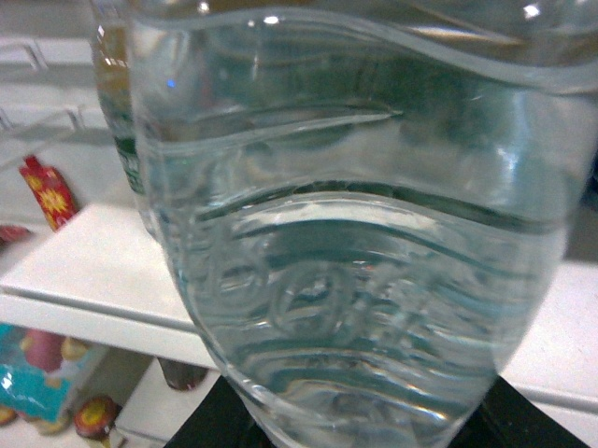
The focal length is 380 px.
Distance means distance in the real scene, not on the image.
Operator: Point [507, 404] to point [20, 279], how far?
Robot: About 406 mm.
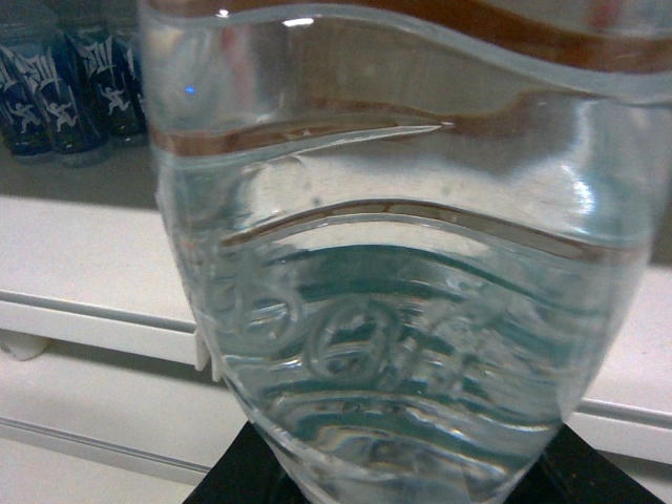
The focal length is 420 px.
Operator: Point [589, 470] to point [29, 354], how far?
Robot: About 770 mm.
